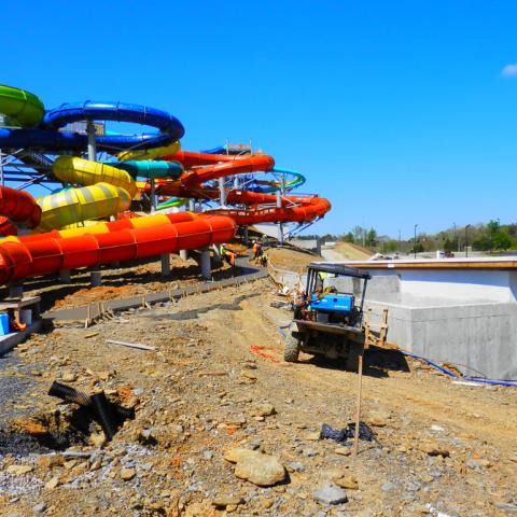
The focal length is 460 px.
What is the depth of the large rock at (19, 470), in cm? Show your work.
Edges: (6, 469), (32, 470)
Actual span ≈ 33.4 cm
Apparent span = √((32 - 6)² + (470 - 469)²) = 26 px
Distance = focal length × actual span / apparent span = 460 × 33.4 / 26 = 590.9 cm
